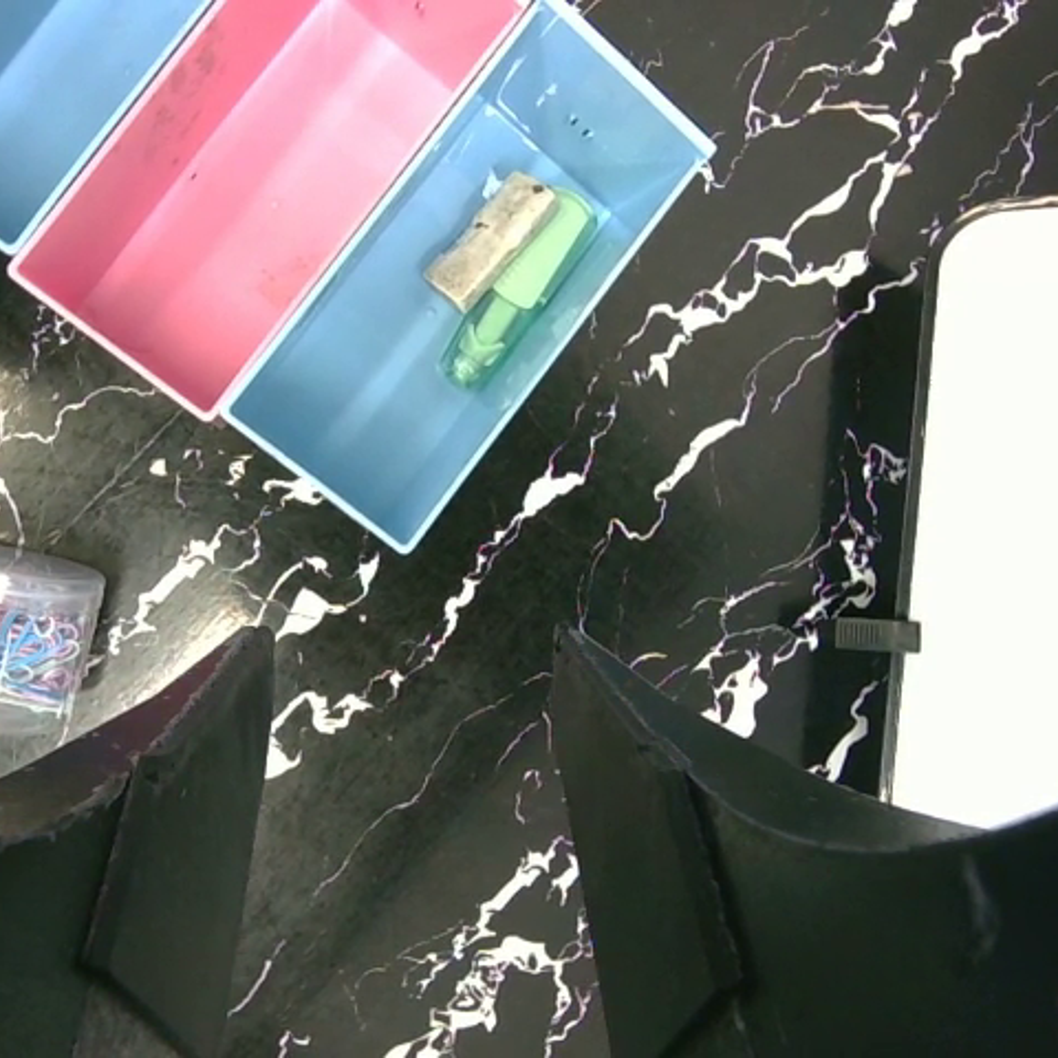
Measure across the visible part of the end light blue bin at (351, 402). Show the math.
True size ≈ 17.9 cm
Edges: (316, 483), (630, 66)
Size in pixels = sqrt((630 - 316)^2 + (483 - 66)^2) = 522 px
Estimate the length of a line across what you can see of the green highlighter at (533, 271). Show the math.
True size ≈ 8.4 cm
Edges: (458, 382), (584, 199)
Size in pixels = sqrt((584 - 458)^2 + (382 - 199)^2) = 222 px
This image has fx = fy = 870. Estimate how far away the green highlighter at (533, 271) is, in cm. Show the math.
Depth = focal length * true size / size in pixels = 870 * 8.4 / 222 = 32.9 cm
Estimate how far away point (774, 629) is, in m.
0.37
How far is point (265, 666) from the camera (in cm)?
14.5
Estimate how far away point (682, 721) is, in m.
0.10
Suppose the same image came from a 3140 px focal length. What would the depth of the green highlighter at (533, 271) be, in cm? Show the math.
Depth = focal length * true size / size in pixels = 3140 * 8.4 / 222 = 118.8 cm
